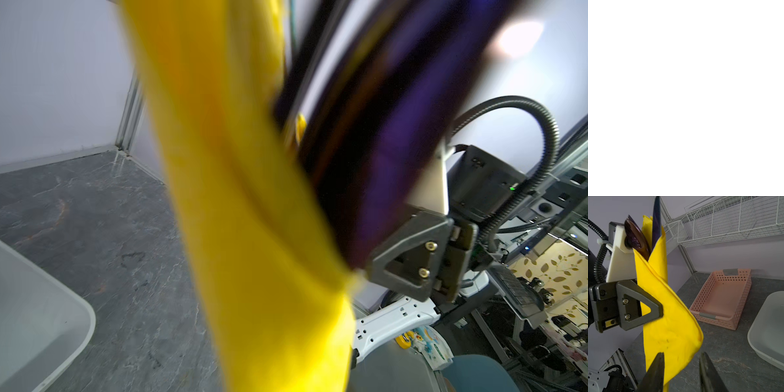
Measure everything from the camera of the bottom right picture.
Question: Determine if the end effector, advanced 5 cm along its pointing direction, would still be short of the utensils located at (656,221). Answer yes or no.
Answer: Yes.

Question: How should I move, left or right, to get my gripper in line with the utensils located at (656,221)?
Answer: Left.

